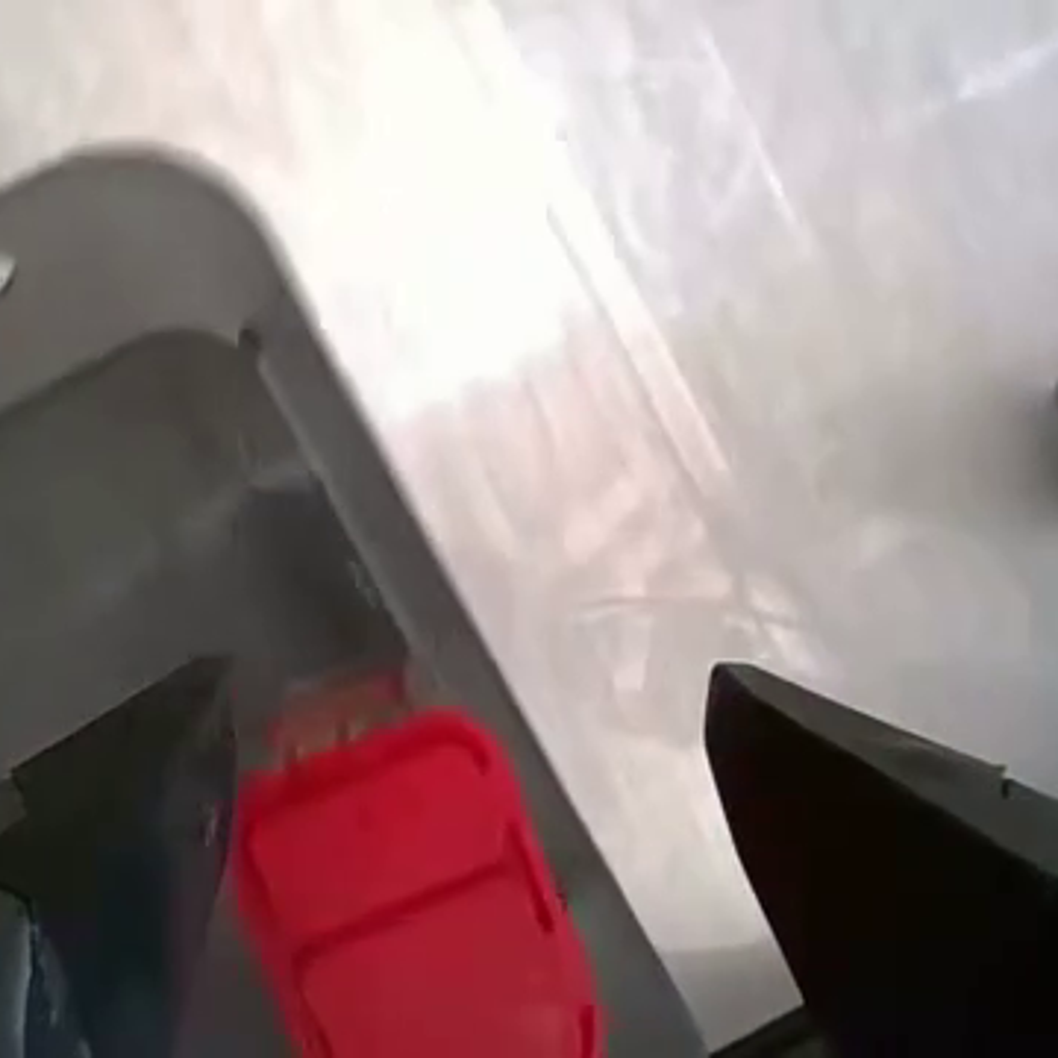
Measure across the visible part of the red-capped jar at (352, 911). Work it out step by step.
Physical span: about 4.9 cm
Edge pixels: (250, 953), (536, 838)
Span in the image = sqrt((536 - 250)^2 + (953 - 838)^2) = 308 px
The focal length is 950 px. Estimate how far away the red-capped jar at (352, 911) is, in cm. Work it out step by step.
Distance = focal length * physical span / span in the image = 950 * 4.9 / 308 = 15.1 cm
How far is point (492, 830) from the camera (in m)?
0.153
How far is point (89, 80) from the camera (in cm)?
22.7
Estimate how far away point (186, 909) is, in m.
0.086
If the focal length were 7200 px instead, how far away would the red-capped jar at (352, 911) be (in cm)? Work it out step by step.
Distance = focal length * physical span / span in the image = 7200 * 4.9 / 308 = 114.5 cm
